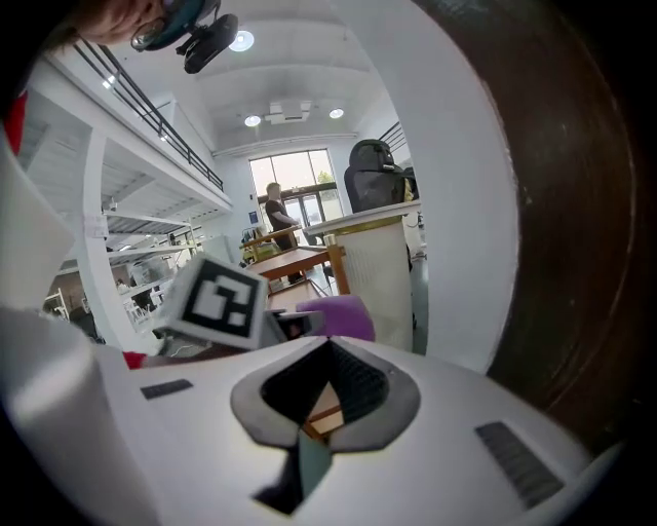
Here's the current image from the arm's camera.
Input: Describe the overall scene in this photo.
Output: A wide, round fisheye view shows a bright indoor space with high white ceilings, a railed upper level and a large window at the far end. A person in dark clothing stands in the background near wooden furniture, and a black high-backed chair is visible to the right of them. The pale gripper fills the lower part of the view, with a black-and-white square marker just above it.
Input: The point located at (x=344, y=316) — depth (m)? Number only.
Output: 0.24
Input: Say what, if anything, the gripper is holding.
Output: Nothing that can be seen.
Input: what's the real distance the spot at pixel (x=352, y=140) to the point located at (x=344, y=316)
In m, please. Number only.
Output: 7.22
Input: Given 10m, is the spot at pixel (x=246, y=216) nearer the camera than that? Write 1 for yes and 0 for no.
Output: 1
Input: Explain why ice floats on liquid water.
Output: Ice floats because water expands as it freezes, making ice less dense than liquid water.
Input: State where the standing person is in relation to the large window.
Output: The standing person is in front of the large window, towards its left side.
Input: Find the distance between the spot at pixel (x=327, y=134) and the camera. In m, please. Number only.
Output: 4.77
